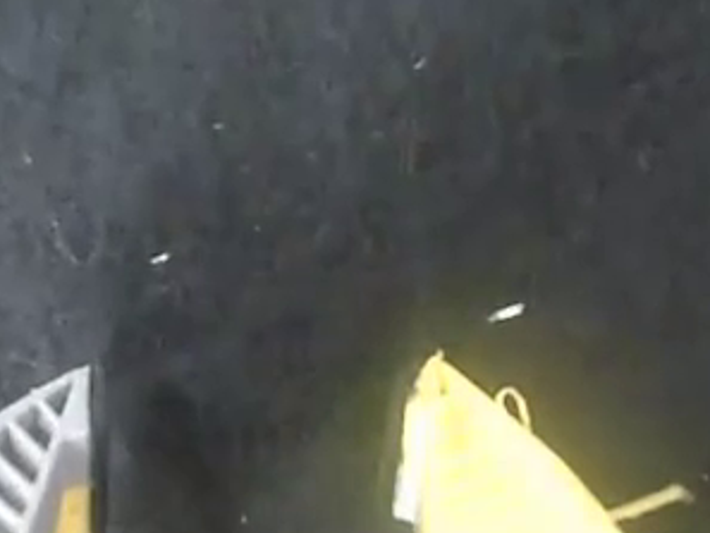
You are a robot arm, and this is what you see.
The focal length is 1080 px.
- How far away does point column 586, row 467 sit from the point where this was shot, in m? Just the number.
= 0.131
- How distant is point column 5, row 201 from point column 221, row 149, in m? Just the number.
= 0.027
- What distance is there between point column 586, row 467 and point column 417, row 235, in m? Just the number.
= 0.033
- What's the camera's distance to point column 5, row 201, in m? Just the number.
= 0.128
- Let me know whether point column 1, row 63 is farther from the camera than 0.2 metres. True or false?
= false
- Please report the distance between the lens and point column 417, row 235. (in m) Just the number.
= 0.129
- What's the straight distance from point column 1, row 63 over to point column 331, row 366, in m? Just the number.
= 0.054
